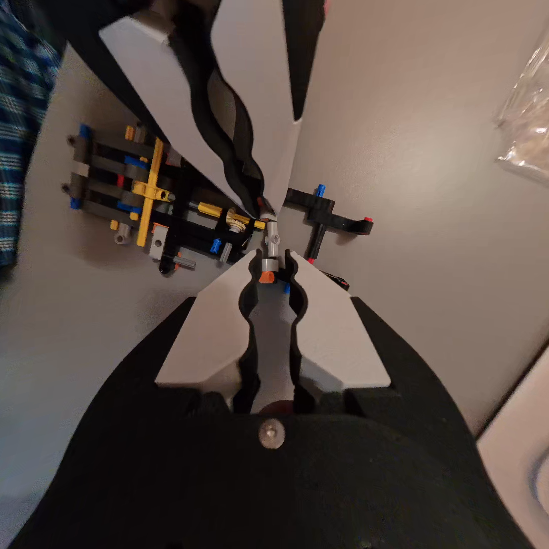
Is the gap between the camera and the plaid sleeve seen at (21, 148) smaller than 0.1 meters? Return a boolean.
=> False
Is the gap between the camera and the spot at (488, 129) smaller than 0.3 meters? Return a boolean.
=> True
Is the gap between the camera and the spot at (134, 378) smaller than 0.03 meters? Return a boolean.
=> False
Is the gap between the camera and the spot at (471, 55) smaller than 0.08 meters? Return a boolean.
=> False
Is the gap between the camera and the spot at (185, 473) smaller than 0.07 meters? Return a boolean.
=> True
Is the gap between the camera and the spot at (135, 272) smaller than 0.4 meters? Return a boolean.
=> True
